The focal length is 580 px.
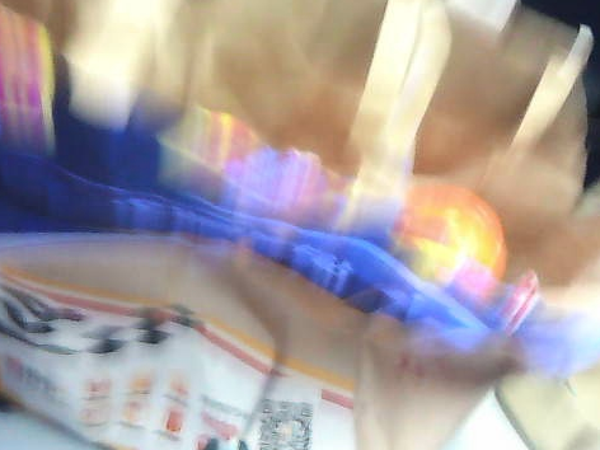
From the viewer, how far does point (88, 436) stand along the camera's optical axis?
346 mm

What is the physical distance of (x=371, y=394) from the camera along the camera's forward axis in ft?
1.181

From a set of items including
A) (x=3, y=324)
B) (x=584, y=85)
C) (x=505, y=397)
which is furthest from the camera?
(x=584, y=85)

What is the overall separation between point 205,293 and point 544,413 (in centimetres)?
29.1

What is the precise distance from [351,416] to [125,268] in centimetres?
16.2

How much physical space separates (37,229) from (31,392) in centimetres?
12.6

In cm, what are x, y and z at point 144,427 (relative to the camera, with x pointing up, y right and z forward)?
(-12.1, -9.3, 34.3)

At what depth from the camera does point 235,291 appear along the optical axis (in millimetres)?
319

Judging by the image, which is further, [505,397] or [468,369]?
[505,397]

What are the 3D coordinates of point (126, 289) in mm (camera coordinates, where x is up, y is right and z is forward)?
(-34, -91, 299)

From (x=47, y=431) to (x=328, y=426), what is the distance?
173 mm

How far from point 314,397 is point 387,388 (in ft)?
0.161

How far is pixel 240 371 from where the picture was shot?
33.1 cm

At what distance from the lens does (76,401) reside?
1.092ft

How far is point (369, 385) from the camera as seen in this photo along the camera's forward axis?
36.2 cm

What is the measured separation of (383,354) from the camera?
373 mm

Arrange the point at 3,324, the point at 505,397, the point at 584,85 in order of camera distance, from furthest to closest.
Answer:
the point at 584,85
the point at 505,397
the point at 3,324

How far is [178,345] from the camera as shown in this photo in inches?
12.87

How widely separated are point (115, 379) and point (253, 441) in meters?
0.087

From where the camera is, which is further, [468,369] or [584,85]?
[584,85]

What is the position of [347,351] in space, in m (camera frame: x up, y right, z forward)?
(-0.079, 0.030, 0.363)

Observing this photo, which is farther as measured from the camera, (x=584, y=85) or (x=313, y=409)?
(x=584, y=85)

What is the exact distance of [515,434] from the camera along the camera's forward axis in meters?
0.444
